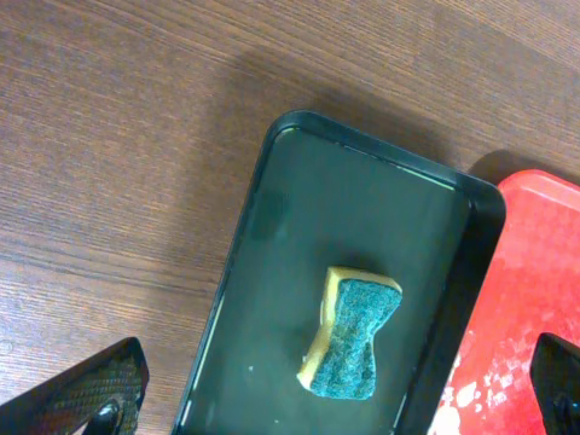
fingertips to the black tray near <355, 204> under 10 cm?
no

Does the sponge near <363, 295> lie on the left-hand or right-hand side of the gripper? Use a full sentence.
Relative to the gripper, the sponge near <363, 295> is on the right.

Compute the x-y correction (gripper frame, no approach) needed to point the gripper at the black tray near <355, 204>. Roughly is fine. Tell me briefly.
Shift 1 cm right and 5 cm down.

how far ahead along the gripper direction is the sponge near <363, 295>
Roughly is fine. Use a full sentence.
Measured along the approach axis, the fingertips are short of the sponge near <363, 295> by 16 cm.

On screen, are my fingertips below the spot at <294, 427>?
No.

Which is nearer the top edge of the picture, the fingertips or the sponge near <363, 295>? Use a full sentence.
The sponge near <363, 295> is closer to the top edge than the fingertips.

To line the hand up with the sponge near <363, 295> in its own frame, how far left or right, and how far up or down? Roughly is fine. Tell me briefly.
It's 2 cm right and 10 cm down.

